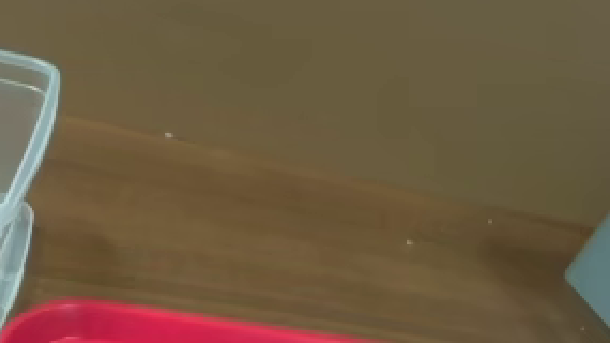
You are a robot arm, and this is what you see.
farther target (pixel (549, 335), pixel (86, 116)): pixel (86, 116)
pixel (377, 292) camera distance: 494 millimeters
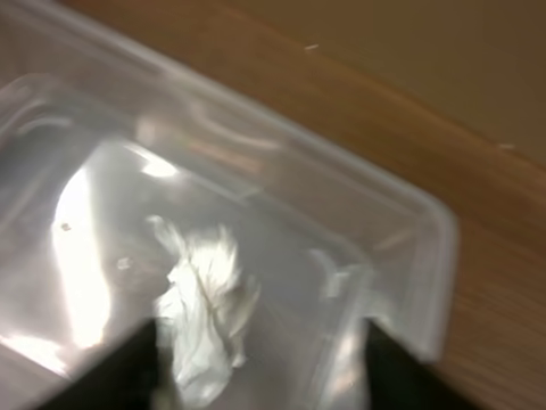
farther target (pixel (129, 371), pixel (162, 131)): pixel (162, 131)
pixel (421, 43) camera distance: 334 millimeters
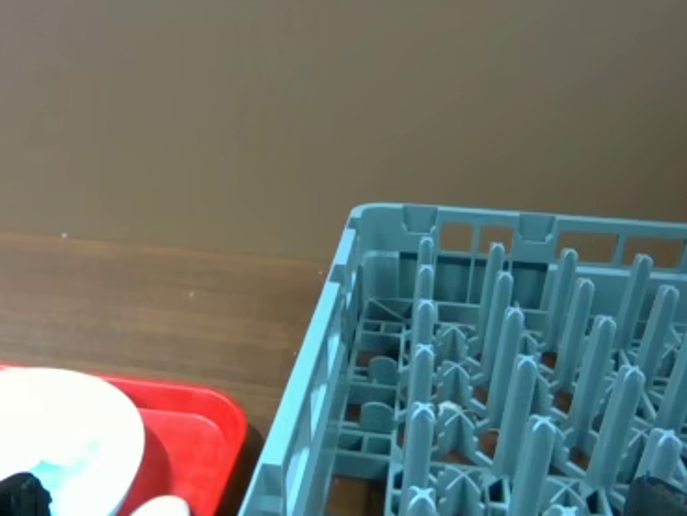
farther target (pixel (209, 386), pixel (166, 298)): pixel (166, 298)
pixel (112, 73) camera distance: 610 millimeters
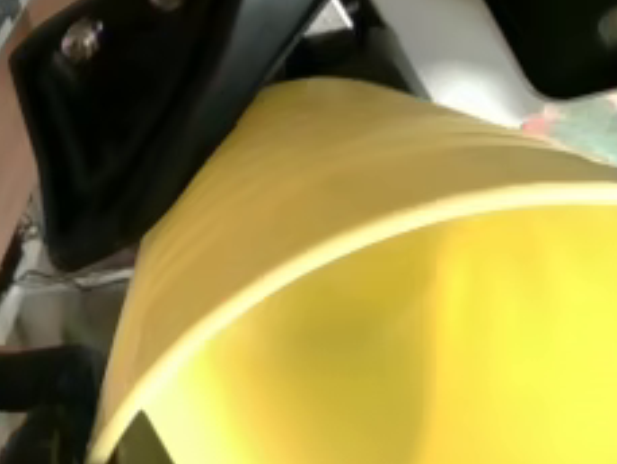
farther target (pixel (125, 408), pixel (370, 44)): pixel (370, 44)
pixel (6, 155) camera distance: 755 millimeters
